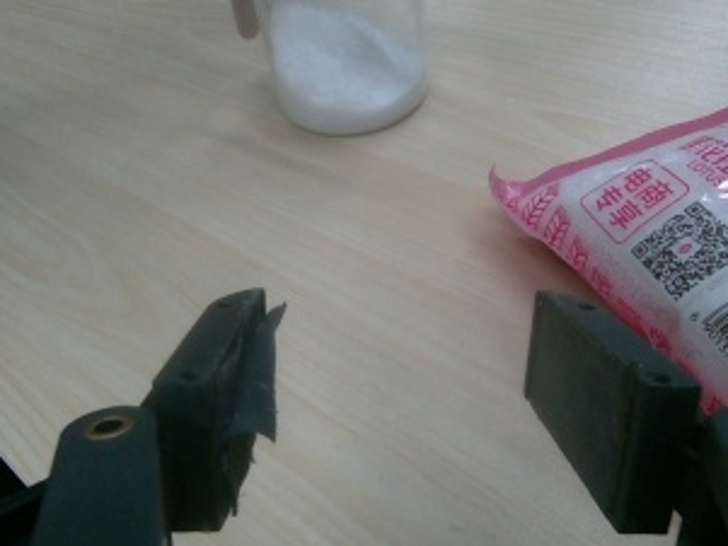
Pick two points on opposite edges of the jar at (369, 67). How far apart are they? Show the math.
Real span ≈ 7.5 cm
Edges: (272, 67), (426, 67)
Span in the image = 426 − 272 = 154 px
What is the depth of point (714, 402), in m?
0.13
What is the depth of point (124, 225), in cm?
23.6
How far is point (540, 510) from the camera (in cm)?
14.1
